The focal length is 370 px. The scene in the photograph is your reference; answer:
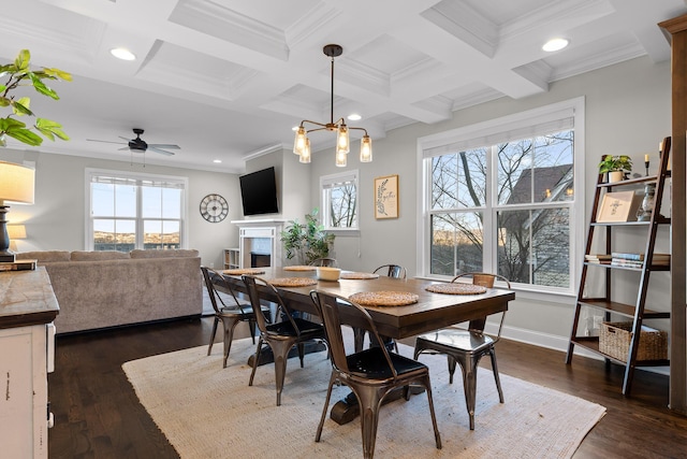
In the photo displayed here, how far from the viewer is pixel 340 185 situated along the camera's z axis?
598 centimetres

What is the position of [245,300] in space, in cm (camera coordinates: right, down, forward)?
(-115, 83, 435)

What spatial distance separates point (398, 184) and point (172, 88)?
2.85 meters

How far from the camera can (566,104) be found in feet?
11.2

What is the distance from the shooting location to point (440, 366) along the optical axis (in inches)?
120

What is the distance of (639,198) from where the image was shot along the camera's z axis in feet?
9.75

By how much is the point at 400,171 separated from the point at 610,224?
2.51 meters

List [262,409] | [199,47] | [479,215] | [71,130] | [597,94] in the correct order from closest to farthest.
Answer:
[262,409], [199,47], [597,94], [479,215], [71,130]

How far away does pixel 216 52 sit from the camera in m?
2.79

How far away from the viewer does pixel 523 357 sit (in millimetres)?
3277

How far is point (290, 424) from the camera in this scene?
213 centimetres

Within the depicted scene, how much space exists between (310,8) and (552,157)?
2.63m

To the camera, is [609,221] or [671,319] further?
[609,221]

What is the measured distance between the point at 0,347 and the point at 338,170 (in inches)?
201

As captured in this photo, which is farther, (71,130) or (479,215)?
(71,130)

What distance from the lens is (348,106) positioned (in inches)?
168

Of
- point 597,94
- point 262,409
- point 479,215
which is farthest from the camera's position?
point 479,215

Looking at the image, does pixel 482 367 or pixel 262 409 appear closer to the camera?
pixel 262 409

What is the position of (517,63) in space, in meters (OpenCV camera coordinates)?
(1.39, -1.32, 2.97)

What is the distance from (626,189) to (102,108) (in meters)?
5.66

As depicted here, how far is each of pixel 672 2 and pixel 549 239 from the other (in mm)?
2034

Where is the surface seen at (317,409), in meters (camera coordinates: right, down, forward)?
(-0.16, 1.11, 2.32)

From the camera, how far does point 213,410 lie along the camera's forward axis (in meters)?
2.29
